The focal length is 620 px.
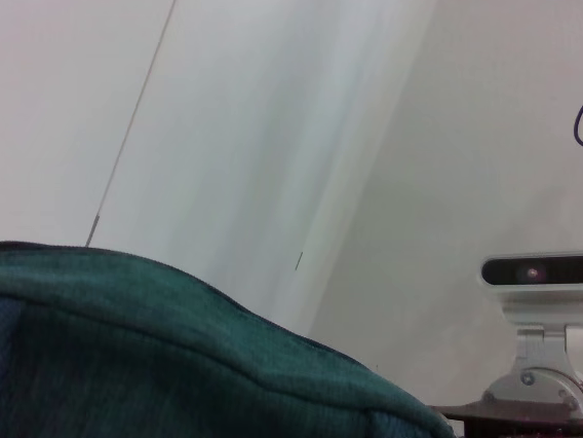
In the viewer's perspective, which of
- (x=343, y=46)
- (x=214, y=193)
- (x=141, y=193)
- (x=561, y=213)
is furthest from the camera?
(x=561, y=213)

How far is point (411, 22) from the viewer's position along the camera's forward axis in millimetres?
1272

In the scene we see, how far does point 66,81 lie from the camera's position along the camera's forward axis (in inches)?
18.90

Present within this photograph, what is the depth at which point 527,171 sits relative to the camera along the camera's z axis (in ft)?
4.565

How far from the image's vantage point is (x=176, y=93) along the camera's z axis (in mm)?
616

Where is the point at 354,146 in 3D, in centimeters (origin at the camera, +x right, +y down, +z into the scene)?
(12.3, -14.2, 122.8)

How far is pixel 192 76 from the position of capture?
24.85 inches

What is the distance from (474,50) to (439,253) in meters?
0.454

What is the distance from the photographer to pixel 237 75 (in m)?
0.712

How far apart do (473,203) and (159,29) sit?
1.003 meters

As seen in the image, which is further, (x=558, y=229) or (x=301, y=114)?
(x=558, y=229)

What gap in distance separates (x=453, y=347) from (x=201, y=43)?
997 mm

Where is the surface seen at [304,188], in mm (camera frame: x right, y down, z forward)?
(22, -51, 1048)

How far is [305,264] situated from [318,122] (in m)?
0.323

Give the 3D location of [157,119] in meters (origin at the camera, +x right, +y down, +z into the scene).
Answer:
(-0.129, -0.096, 0.603)

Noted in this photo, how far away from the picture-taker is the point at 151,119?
0.594 metres

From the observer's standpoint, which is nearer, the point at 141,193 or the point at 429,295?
the point at 141,193

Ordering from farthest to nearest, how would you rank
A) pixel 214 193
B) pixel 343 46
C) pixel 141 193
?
1. pixel 343 46
2. pixel 214 193
3. pixel 141 193

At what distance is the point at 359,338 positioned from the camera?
141.4cm

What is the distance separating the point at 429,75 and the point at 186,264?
34.36 inches

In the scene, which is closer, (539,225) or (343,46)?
(343,46)

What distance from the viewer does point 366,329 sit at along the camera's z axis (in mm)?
1413

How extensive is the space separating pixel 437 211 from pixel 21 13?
1.121 m
